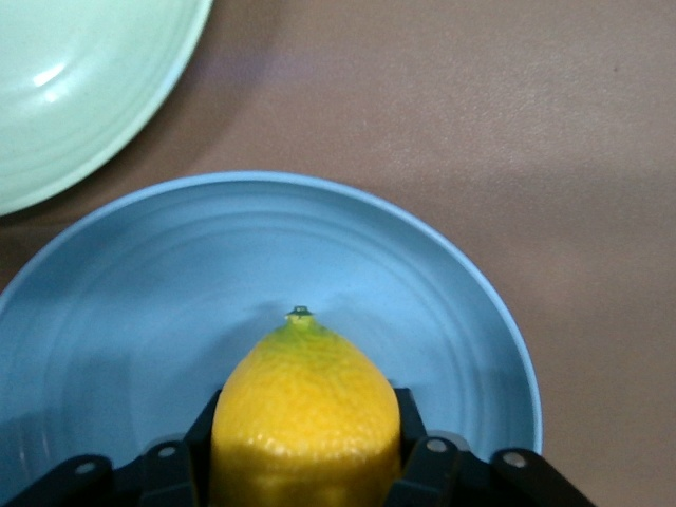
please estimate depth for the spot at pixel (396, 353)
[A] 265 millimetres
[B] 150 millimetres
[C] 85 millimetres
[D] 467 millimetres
[B]
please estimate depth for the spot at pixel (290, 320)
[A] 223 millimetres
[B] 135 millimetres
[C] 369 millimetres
[B]
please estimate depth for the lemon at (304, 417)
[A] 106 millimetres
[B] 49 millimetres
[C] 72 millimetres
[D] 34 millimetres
[A]
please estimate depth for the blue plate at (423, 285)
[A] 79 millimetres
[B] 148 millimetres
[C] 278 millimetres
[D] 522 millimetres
[B]
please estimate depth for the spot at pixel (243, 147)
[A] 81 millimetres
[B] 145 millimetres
[B]
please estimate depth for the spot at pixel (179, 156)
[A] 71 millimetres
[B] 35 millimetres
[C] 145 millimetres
[C]
